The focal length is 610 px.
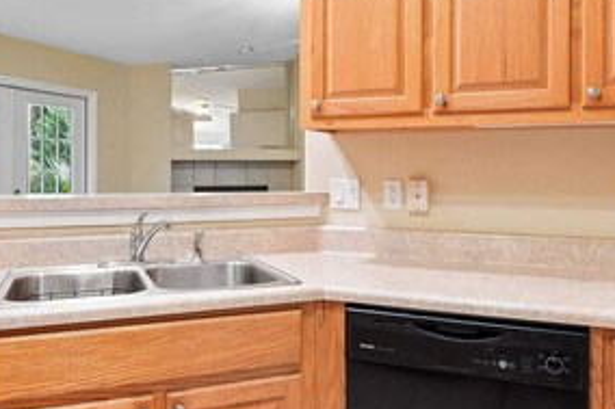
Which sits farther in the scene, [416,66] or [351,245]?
[351,245]

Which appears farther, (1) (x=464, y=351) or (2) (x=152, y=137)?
(2) (x=152, y=137)

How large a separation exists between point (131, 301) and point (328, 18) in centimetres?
105

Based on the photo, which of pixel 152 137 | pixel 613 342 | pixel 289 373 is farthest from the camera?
pixel 152 137

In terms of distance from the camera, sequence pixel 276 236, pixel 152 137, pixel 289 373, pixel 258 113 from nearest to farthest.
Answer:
pixel 289 373 < pixel 276 236 < pixel 152 137 < pixel 258 113

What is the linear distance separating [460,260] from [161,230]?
101 centimetres

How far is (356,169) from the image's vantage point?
2.26 meters

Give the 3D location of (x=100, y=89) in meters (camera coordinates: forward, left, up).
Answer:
(6.49, 2.26, 1.26)

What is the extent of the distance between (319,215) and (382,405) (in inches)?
34.2

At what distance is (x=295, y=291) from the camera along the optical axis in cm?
162

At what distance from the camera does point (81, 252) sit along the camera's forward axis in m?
1.99

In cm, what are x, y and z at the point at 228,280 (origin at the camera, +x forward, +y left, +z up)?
(206, 27, -25)

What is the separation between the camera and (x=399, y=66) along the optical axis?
1.83 meters

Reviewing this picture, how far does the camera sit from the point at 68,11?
4.79 metres

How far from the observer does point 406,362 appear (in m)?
1.55

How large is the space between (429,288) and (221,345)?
1.82ft

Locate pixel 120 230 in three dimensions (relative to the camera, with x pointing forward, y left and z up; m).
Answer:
(2.06, 0.64, -0.08)

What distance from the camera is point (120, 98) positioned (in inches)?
267

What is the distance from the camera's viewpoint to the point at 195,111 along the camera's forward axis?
10.5 meters

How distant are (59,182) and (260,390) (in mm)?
5224

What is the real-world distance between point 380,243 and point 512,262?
0.45 m

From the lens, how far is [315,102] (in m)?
1.94

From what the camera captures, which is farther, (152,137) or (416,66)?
(152,137)
